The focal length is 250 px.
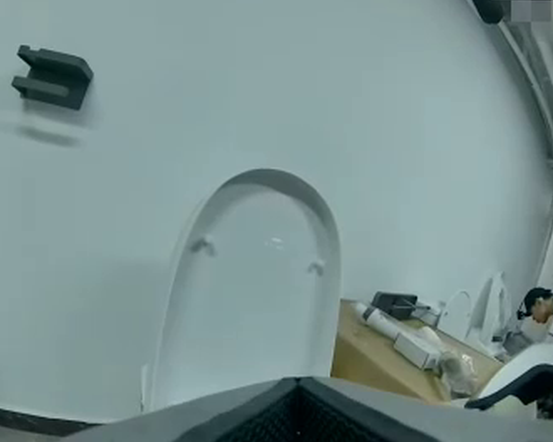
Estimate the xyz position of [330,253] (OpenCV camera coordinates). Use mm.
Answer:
(125, 74, 568)

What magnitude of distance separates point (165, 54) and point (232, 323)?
0.672m

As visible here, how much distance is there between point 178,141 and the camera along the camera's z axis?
62.8cm

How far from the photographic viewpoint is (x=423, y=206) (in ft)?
3.447

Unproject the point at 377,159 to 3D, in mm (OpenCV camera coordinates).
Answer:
(374, -235, 903)

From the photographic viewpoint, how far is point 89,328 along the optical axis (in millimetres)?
569

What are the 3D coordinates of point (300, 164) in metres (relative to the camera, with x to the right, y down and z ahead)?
(0.073, -0.174, 0.776)

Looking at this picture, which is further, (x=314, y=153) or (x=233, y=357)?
(x=314, y=153)

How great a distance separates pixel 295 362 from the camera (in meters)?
0.531

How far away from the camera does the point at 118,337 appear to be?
1.972 ft

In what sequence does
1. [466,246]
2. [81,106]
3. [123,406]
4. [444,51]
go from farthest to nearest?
[466,246] → [444,51] → [123,406] → [81,106]

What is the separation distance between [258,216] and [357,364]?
1.322 ft

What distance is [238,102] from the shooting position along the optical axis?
2.222 ft

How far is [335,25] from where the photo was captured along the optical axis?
76.5cm

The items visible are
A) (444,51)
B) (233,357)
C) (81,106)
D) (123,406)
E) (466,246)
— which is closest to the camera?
(233,357)

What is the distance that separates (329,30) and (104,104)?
718mm

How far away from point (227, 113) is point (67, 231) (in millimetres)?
508

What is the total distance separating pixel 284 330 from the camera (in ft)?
1.714

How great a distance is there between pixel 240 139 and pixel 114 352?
0.696 m

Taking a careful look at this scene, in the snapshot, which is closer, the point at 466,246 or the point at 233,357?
the point at 233,357

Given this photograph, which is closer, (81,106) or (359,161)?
(81,106)

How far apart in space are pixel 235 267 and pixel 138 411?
65.2 cm

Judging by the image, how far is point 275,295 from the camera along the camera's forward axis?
20.32 inches
